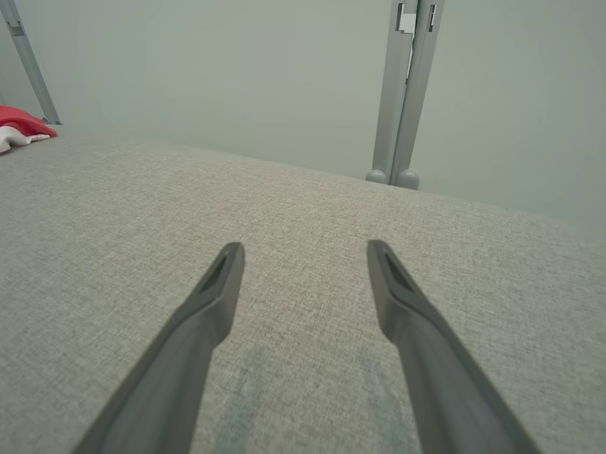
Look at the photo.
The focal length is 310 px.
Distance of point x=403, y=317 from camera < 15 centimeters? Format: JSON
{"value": true}
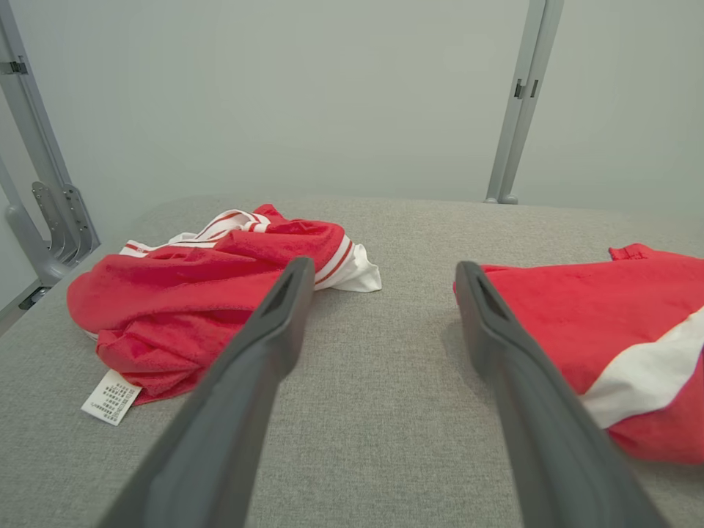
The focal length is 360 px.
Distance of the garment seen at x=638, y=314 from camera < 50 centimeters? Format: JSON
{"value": true}
